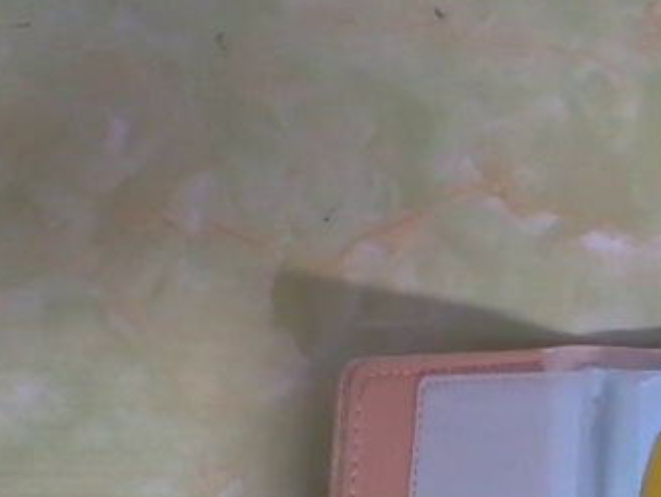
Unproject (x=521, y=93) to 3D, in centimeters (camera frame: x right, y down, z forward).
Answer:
(4.5, -3.7, 19.0)

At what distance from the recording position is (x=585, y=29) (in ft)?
0.647

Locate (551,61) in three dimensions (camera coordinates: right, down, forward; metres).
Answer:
(0.053, -0.045, 0.193)

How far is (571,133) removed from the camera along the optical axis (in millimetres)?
197

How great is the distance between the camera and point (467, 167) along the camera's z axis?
184 mm

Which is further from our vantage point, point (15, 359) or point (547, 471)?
point (547, 471)

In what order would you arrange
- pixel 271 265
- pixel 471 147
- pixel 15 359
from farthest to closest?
pixel 471 147 > pixel 271 265 > pixel 15 359

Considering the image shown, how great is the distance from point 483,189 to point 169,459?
0.092m

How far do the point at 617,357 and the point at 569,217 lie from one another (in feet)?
0.117

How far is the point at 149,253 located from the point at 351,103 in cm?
5.4

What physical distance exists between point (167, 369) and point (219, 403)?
1.3 cm

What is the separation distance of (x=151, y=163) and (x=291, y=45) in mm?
39

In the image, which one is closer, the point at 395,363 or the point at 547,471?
the point at 395,363

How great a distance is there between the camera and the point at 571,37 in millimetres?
196

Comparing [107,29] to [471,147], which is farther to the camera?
[471,147]

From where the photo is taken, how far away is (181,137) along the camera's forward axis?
15.2cm

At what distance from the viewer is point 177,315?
0.507ft

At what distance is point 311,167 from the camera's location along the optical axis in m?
0.166

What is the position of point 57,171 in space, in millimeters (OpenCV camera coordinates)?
(-51, -14, 142)

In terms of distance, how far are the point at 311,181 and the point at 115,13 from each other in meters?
0.053

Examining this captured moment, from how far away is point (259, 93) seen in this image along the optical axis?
159mm

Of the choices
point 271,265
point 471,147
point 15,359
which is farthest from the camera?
point 471,147

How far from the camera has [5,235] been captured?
13.9cm
